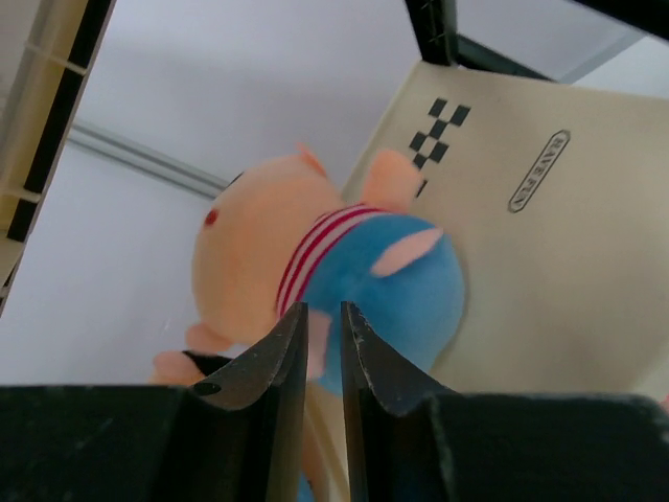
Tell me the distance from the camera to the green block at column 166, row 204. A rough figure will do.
Not found
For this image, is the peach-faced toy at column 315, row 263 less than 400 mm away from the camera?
Yes
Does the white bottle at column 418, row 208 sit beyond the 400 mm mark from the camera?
No white bottle in view
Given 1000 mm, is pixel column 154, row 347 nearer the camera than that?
Yes
